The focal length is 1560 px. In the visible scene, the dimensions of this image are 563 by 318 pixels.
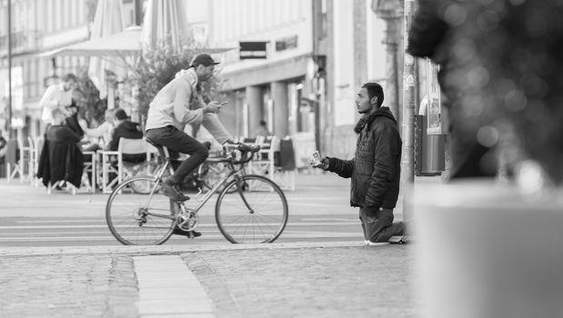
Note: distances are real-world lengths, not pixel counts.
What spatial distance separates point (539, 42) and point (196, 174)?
1125 cm

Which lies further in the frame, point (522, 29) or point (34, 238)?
point (34, 238)

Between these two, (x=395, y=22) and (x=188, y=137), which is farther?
(x=395, y=22)

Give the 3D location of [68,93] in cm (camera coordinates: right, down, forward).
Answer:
(-390, -121, 2856)

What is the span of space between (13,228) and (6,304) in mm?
8334

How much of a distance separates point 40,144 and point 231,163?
55.7 ft

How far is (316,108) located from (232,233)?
37366 mm

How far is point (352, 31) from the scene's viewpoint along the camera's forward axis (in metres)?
46.7

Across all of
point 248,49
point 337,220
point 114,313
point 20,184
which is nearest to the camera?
point 114,313

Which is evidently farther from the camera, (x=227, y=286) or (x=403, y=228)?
(x=403, y=228)

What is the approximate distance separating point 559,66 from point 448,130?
10.8 ft

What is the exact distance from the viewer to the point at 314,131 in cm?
5106

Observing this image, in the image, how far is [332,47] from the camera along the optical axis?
48469 millimetres

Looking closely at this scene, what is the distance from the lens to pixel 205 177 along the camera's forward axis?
51.6 feet

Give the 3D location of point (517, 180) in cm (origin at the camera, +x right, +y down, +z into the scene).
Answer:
(63, 6, 416)

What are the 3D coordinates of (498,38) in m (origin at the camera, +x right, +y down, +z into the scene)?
(0.55, -0.30, 3.91)

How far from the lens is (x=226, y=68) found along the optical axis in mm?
61344

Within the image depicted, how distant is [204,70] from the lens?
1350 centimetres

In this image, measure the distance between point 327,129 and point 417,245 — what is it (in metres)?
44.2

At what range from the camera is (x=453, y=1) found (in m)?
4.09

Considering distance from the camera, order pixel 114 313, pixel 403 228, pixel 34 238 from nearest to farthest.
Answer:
1. pixel 114 313
2. pixel 403 228
3. pixel 34 238

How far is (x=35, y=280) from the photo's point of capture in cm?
941

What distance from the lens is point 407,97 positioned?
13.2 metres
